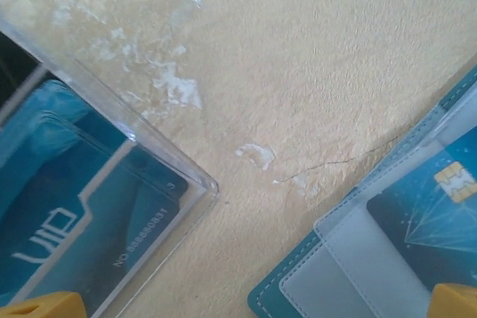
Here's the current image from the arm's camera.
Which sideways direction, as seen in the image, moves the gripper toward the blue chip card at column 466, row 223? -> right
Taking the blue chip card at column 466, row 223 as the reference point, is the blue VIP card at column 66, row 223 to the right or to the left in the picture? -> left
